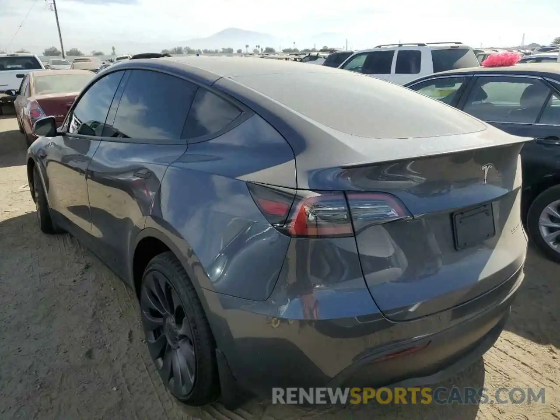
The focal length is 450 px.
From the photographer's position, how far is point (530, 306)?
3.19 metres

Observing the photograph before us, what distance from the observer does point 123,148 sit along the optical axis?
2.69m

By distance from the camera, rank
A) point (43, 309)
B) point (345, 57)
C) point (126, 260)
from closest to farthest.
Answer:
1. point (126, 260)
2. point (43, 309)
3. point (345, 57)

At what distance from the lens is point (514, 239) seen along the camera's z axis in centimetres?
215

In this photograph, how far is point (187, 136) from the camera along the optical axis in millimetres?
2283

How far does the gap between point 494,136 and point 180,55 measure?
7.48 feet

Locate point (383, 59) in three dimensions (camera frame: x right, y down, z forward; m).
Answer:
(2.57, -3.74, 11.16)

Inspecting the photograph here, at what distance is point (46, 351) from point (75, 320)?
329mm

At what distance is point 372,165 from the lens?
167cm

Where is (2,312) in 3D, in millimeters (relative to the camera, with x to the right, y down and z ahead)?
(-2000, 737, 3246)

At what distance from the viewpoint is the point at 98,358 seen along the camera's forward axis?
2723mm

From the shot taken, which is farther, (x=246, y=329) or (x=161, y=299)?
(x=161, y=299)

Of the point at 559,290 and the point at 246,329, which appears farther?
the point at 559,290

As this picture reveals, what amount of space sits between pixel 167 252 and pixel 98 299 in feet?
4.77

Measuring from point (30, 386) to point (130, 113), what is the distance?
1675 millimetres

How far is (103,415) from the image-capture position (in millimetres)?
2303

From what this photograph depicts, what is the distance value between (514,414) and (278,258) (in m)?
1.58

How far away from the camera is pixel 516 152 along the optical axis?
214cm

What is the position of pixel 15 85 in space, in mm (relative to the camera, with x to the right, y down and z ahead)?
(-8643, -4060, 14727)

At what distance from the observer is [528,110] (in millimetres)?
4059

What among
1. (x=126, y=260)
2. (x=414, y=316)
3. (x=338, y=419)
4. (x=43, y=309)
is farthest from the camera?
(x=43, y=309)

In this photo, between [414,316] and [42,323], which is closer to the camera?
[414,316]

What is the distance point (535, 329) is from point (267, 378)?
2.07 metres
